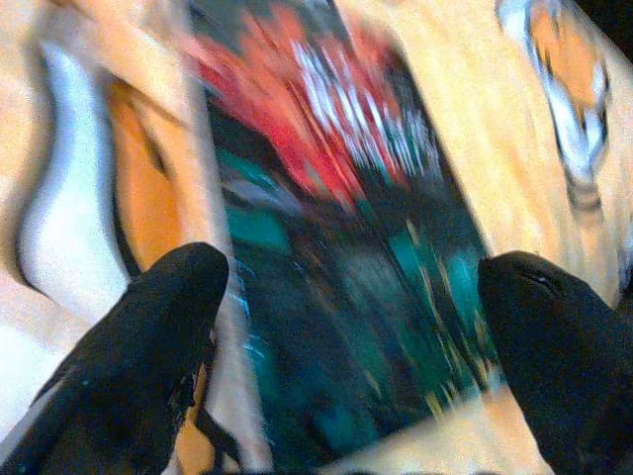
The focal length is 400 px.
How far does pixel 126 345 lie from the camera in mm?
64

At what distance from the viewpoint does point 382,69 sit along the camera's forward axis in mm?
217

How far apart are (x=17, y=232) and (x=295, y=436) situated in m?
0.10

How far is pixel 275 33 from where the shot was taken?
0.577 ft

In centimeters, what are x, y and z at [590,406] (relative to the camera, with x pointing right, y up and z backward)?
(4.3, -2.6, -6.4)

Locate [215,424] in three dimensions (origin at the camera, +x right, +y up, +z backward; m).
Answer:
(-0.034, -0.059, -0.129)

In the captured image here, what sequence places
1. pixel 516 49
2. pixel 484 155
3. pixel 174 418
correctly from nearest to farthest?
1. pixel 174 418
2. pixel 484 155
3. pixel 516 49

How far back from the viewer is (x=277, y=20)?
18.0cm

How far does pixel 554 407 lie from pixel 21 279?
0.15 meters

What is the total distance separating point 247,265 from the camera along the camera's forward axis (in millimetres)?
128

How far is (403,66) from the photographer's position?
234 millimetres

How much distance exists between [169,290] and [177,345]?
0.034ft

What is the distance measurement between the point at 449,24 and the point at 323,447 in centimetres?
32.2

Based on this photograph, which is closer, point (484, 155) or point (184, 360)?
point (184, 360)

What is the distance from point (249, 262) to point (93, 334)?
6.3 centimetres

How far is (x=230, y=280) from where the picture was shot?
12.4cm

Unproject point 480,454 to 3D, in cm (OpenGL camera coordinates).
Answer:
(5.9, -7.9, -14.9)

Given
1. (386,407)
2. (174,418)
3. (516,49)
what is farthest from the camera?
(516,49)

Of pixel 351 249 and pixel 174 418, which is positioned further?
pixel 351 249

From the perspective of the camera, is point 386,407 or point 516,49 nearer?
point 386,407

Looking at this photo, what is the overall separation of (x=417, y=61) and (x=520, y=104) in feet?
0.32

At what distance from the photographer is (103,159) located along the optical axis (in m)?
0.14

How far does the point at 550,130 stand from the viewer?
12.52 inches
